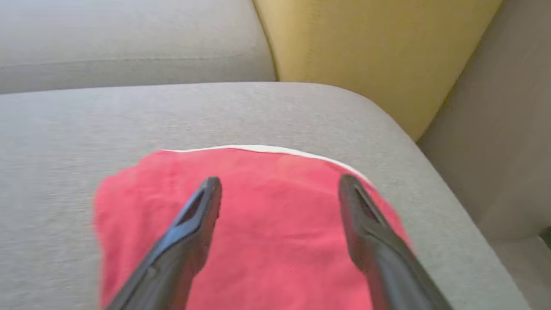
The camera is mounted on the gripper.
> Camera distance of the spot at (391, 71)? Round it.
44 cm.
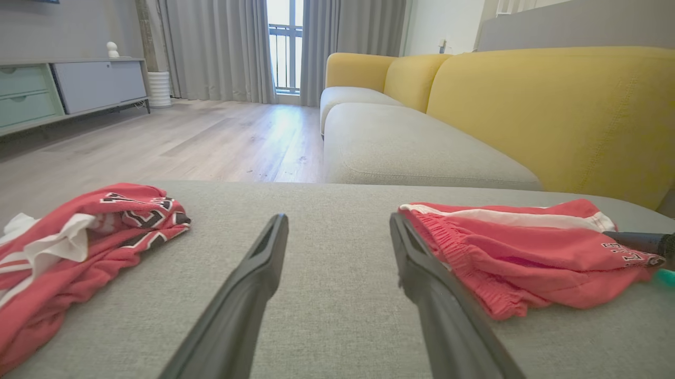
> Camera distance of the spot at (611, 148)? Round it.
57 cm.
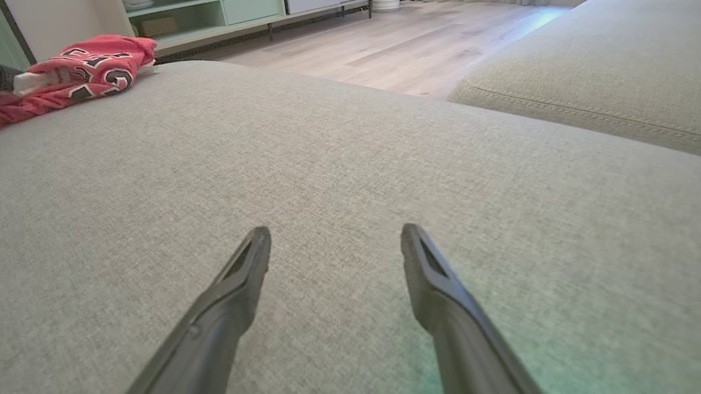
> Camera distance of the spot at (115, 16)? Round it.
158 cm.
